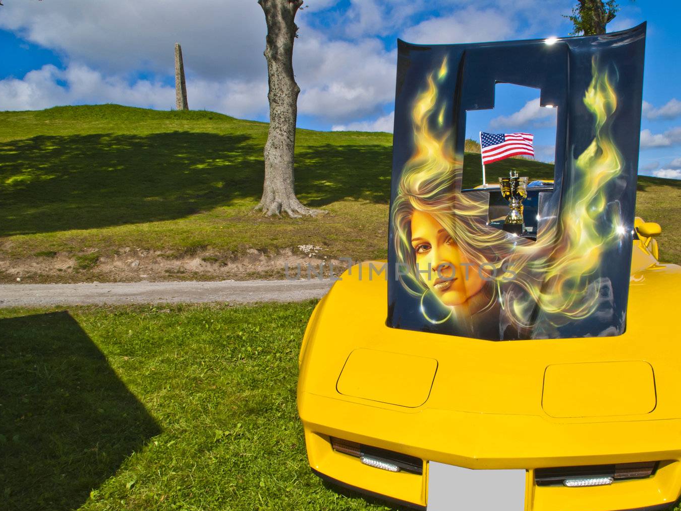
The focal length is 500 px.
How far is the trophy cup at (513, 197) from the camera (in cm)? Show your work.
Edges: (513, 169), (513, 233)
Actual size ≈ 36.0 cm
Apparent size = 233 − 169 = 64 px
Distance = focal length × actual size ÷ apparent size = 500 × 36.0 ÷ 64 = 281.2 cm
